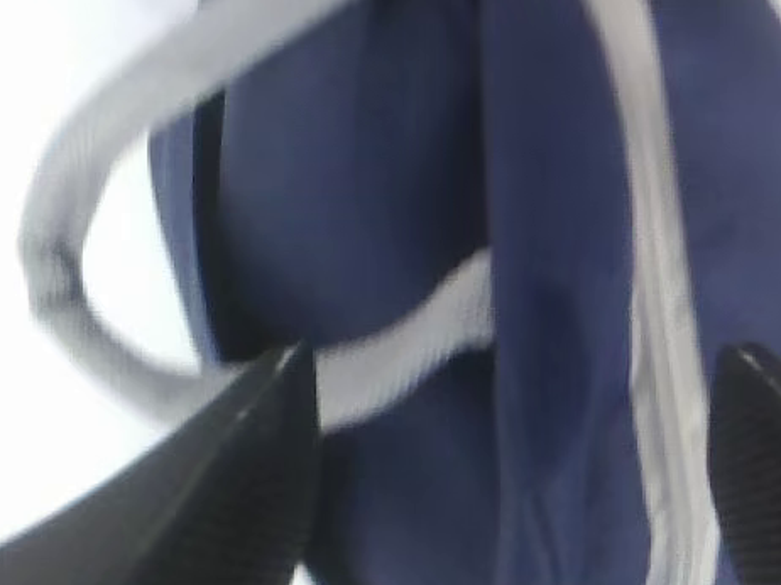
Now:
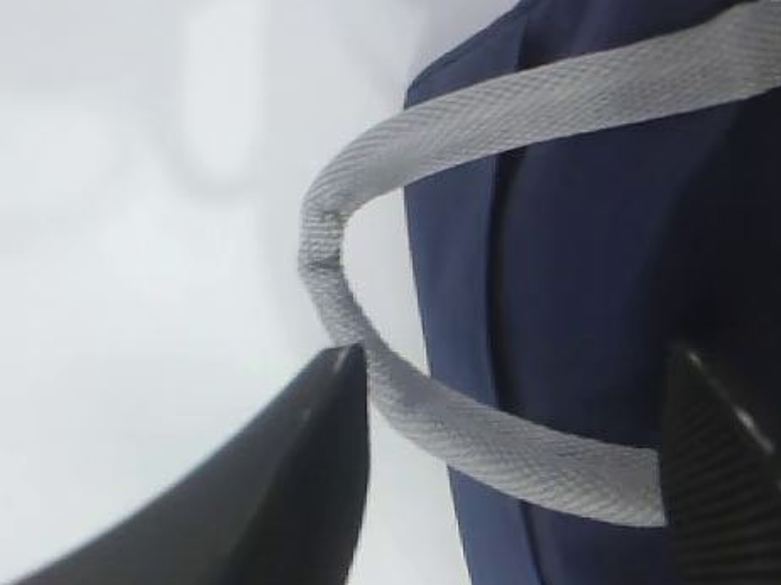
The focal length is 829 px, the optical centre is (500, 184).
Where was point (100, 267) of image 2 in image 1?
out of view
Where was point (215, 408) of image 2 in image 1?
[72, 498]
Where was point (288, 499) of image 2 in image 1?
on the gripper
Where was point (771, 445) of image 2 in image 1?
on the gripper
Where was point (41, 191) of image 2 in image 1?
out of view
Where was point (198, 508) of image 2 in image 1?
on the gripper
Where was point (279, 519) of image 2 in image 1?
on the gripper
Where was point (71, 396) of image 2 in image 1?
out of view
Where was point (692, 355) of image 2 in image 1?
on the gripper
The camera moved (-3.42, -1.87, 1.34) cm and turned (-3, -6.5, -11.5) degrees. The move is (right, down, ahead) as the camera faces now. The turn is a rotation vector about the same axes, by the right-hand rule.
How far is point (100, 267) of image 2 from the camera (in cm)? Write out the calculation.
Same point in image 1: out of view, so can't triangulate
Depth ≈ 35.5 cm
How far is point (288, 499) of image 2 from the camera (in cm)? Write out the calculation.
Same point in image 1: it moves with the camera, so can't triangulate
Depth ≈ 8.1 cm
